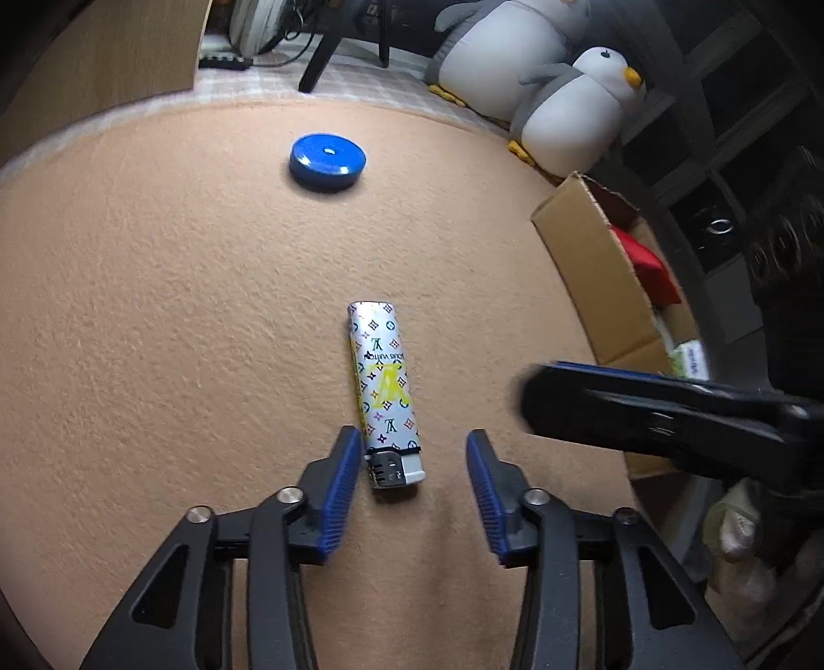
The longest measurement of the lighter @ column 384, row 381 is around 82 mm.
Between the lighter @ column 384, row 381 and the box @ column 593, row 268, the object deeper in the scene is the box.
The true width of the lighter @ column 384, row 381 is 22 mm.
